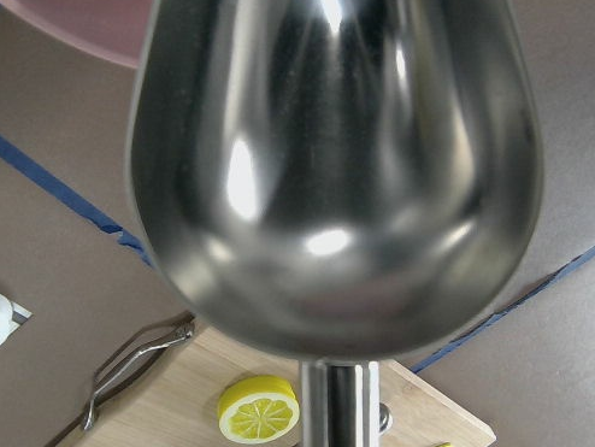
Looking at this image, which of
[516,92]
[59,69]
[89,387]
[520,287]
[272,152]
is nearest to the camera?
[272,152]

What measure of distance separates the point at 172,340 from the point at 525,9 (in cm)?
29.0

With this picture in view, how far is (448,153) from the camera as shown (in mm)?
114

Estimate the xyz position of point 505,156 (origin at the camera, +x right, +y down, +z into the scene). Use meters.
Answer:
(0.046, -0.015, 0.125)

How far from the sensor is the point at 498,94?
0.132 meters

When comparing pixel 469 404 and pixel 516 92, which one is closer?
pixel 516 92

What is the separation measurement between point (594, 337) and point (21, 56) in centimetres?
49.6

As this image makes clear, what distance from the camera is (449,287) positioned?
112mm

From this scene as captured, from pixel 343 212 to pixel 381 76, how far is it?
2.9cm

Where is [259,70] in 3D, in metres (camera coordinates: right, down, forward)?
(-0.008, -0.031, 0.112)

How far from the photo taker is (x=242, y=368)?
392 millimetres

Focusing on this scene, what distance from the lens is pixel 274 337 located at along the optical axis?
0.106 meters

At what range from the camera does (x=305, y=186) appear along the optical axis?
0.350 ft

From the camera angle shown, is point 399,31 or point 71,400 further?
point 71,400

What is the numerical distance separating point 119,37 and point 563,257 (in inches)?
14.49

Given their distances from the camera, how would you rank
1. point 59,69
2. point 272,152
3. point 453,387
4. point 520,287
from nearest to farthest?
1. point 272,152
2. point 59,69
3. point 520,287
4. point 453,387

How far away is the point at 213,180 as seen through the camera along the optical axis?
11.0cm

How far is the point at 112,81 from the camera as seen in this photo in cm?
27.8

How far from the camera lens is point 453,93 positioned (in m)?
0.118

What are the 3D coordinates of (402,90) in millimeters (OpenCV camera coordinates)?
(21, -27, 113)

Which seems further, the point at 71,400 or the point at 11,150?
the point at 71,400

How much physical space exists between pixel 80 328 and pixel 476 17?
311mm

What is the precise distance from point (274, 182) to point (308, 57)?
2.7cm
